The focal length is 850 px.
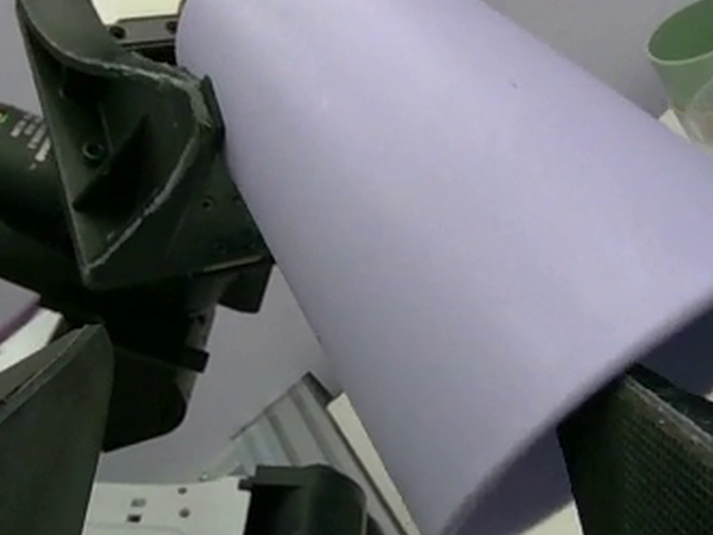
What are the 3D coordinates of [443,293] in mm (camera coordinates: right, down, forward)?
(13, 4, 124)

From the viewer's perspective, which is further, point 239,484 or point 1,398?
point 239,484

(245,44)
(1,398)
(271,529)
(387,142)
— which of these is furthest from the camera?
(271,529)

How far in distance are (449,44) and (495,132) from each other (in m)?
0.02

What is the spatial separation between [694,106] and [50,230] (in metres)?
0.45

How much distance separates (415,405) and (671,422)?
0.128 ft

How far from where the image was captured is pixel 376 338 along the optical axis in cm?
13.5

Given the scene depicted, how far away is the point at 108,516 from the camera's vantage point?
0.47m

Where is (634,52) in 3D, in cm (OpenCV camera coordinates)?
(26.8, -20.8, 81.3)

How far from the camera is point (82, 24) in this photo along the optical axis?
0.24 metres

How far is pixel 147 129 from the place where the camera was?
0.680 ft

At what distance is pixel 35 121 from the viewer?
0.33m

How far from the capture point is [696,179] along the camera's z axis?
12.4 centimetres

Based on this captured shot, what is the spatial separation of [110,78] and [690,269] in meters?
0.16

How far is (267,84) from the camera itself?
161mm

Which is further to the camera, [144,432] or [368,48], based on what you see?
[144,432]

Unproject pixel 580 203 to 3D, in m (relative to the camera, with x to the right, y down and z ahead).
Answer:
(0.032, -0.009, 0.120)

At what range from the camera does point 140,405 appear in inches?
14.87

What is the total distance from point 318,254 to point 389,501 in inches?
21.21

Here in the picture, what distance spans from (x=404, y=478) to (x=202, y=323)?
0.27 m

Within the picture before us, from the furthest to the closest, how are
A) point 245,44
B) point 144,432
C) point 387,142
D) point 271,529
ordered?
point 271,529 > point 144,432 > point 245,44 > point 387,142

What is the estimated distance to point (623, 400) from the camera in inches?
4.60

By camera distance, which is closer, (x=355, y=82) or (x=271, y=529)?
(x=355, y=82)
